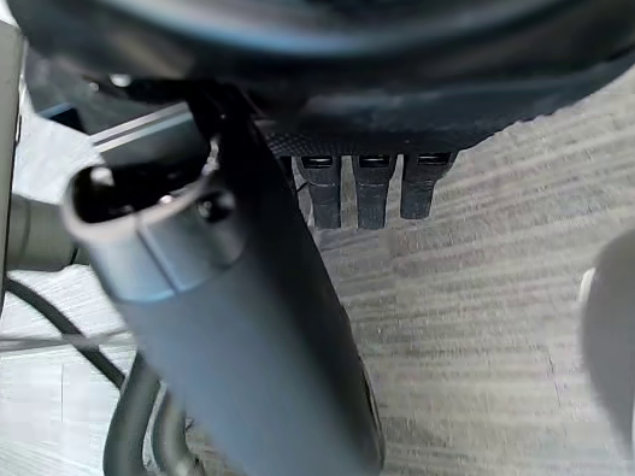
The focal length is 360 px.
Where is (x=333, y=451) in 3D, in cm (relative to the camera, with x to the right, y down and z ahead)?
(0.3, 4.0, 6.5)

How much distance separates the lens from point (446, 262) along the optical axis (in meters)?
0.605

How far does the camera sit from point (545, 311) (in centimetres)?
50.3

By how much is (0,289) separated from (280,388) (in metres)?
0.394

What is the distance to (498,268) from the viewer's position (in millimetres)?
552

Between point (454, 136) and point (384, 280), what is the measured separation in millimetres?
604

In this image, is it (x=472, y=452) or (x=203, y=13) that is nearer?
(x=203, y=13)

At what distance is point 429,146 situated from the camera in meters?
0.094

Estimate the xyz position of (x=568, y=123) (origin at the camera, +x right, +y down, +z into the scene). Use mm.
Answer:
(371, -170, 518)

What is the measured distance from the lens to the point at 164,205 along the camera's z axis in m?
0.046

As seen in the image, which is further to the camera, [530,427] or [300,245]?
[530,427]

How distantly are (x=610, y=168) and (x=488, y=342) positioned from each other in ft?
0.999

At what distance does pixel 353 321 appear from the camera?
2.309 feet

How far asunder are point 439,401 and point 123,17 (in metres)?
0.654

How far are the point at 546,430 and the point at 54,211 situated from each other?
0.701 metres

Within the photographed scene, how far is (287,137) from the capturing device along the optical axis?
0.275 feet

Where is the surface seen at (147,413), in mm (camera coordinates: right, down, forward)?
(-194, 202, 422)

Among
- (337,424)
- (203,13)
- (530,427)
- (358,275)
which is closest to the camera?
(203,13)

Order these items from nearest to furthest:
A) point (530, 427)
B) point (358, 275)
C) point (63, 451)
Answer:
point (530, 427) → point (358, 275) → point (63, 451)

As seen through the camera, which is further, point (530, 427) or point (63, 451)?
point (63, 451)

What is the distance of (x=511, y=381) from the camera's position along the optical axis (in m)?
0.518

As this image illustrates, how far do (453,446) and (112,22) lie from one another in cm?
67.1

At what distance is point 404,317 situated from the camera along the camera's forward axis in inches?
25.19
